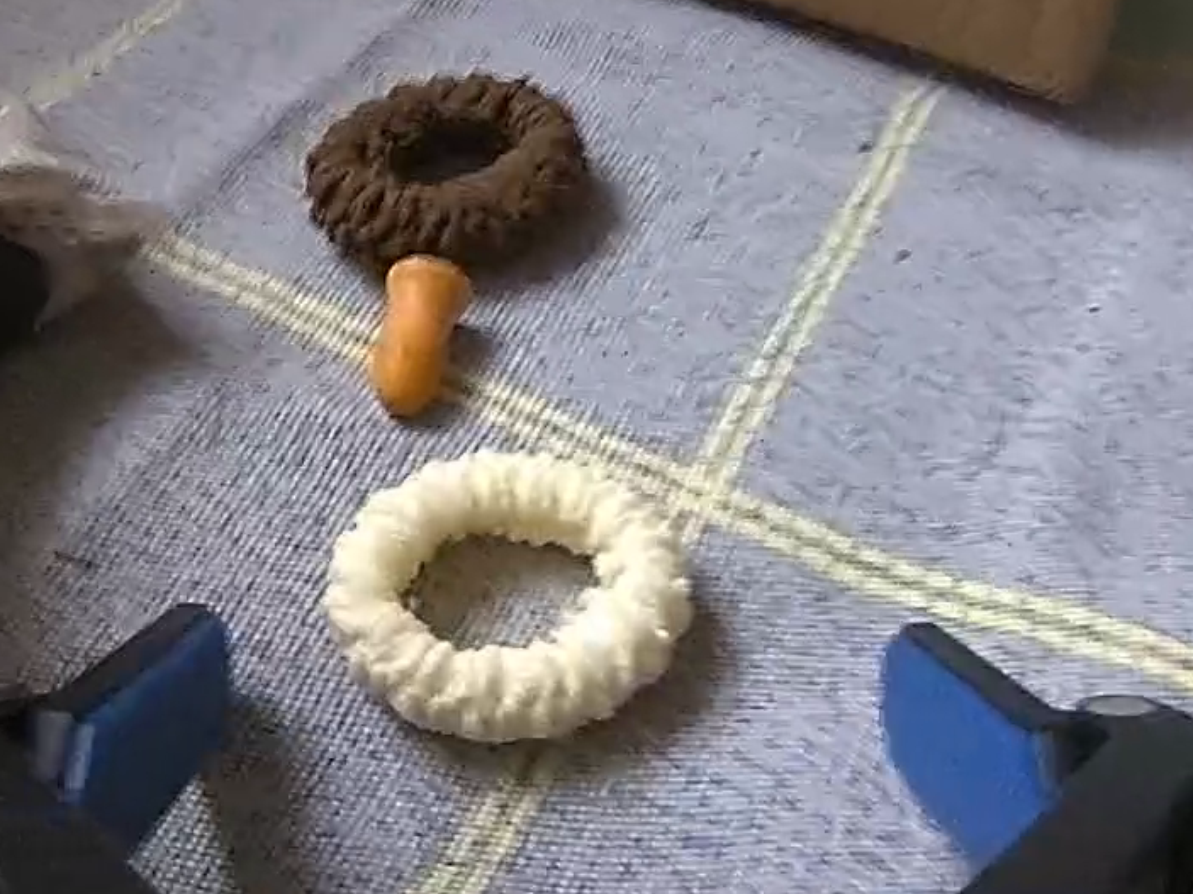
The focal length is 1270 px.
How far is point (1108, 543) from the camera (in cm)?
17.7
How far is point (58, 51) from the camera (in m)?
0.251
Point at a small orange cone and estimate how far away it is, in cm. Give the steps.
Pixel: (413, 338)
Edges: (397, 419), (435, 256)
Size in pixels = sqrt((435 - 397)**2 + (419 - 256)**2) = 167 px
True size ~ 2.6 cm
Distance from the camera = focal length * true size / size in pixels = 1270 * 2.6 / 167 = 19.8 cm
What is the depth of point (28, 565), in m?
0.169
